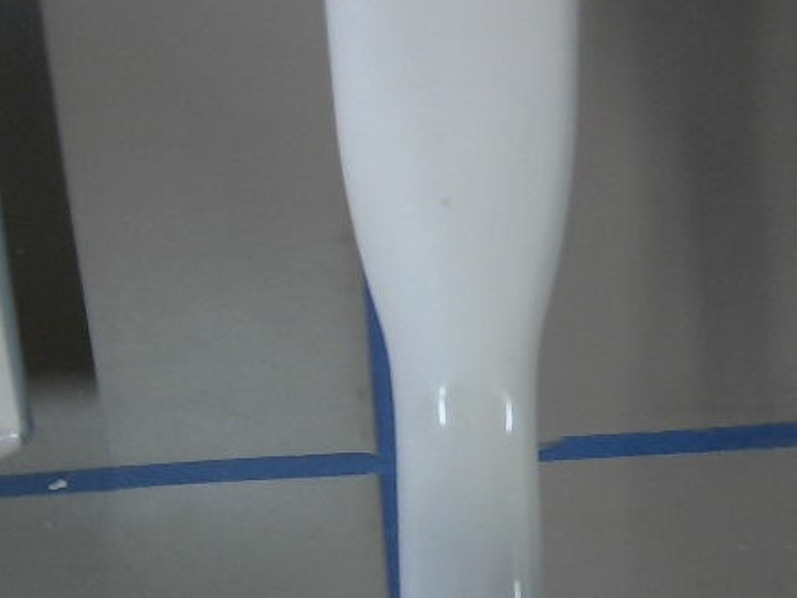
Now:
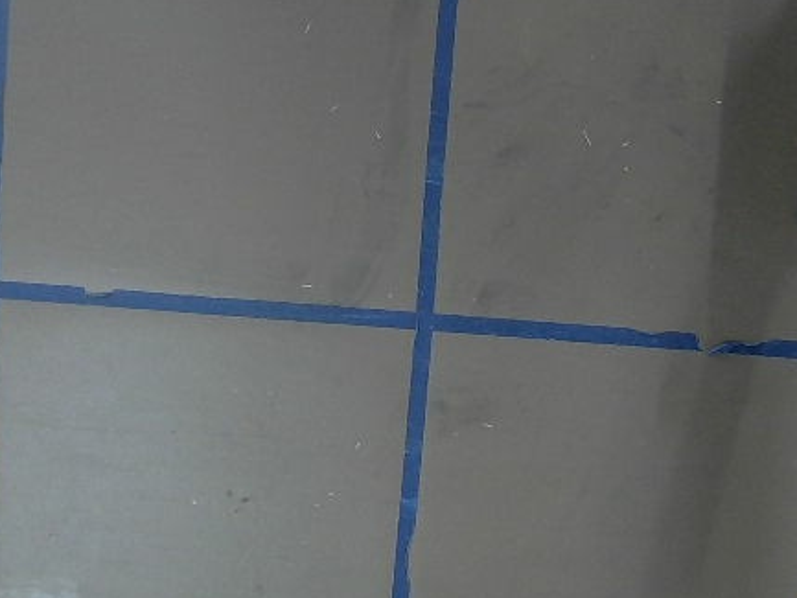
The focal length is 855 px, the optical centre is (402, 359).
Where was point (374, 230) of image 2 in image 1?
out of view
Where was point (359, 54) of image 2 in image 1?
out of view
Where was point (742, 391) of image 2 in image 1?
out of view
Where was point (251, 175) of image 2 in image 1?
[746, 254]
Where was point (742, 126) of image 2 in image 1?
out of view
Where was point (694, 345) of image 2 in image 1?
out of view
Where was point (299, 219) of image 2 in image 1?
out of view
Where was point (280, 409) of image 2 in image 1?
out of view
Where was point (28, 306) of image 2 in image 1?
hidden
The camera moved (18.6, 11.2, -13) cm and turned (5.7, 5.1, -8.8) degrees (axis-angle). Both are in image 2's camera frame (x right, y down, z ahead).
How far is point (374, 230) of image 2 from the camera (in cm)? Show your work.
Match in image 1: out of view, so can't triangulate
Estimated depth: about 47.1 cm
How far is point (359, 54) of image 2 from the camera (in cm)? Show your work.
Match in image 1: out of view, so can't triangulate
Estimated depth: about 46.2 cm
